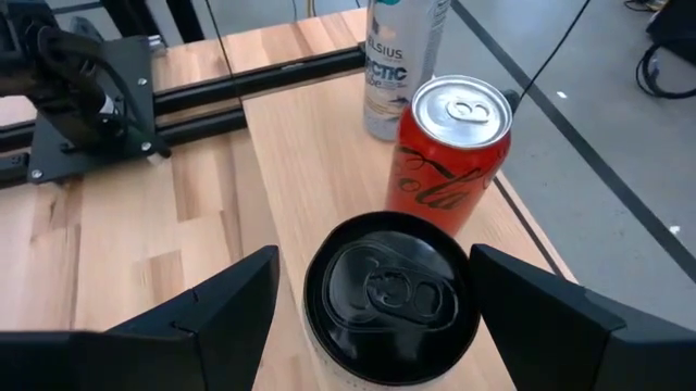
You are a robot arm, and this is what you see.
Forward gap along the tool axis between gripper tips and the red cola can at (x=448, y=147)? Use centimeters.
Around 8.8 cm
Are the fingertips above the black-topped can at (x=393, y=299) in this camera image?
Yes
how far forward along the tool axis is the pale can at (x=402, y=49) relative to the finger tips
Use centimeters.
Around 17.6 cm
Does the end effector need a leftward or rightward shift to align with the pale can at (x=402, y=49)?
Right
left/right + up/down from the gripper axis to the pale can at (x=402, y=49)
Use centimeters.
2.9 cm right, then 6.7 cm up
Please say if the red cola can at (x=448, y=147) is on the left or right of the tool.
Right
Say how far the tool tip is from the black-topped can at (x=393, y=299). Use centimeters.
Around 1.3 cm
